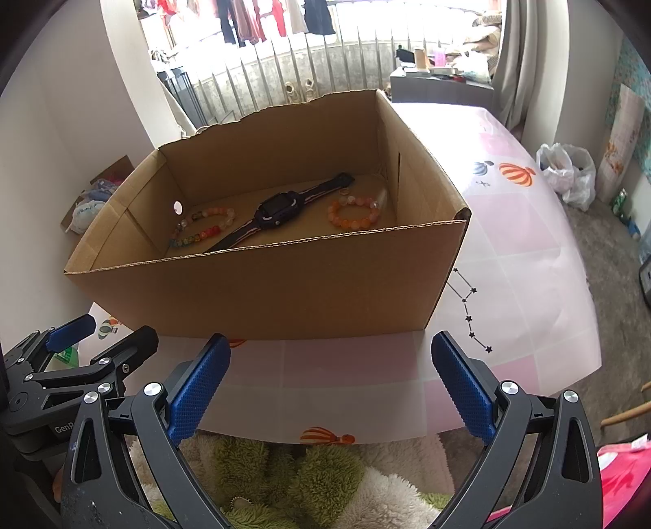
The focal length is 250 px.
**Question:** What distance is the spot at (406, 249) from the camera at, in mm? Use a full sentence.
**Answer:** The spot at (406, 249) is at a depth of 84 mm.

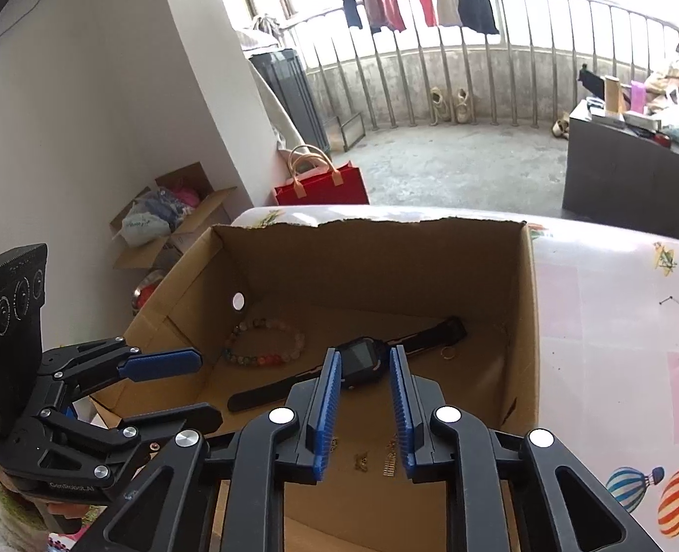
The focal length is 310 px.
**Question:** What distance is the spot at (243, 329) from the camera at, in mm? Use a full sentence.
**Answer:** The spot at (243, 329) is at a depth of 300 mm.

